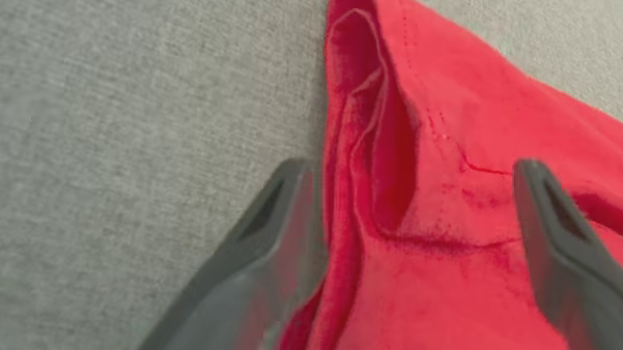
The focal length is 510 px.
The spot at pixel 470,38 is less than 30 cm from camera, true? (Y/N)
Y
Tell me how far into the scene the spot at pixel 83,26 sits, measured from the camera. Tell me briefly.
The distance from the camera to the spot at pixel 83,26 is 13.8 cm.
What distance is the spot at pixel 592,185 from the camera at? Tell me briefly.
The distance between the lens and the spot at pixel 592,185 is 19.2 cm.
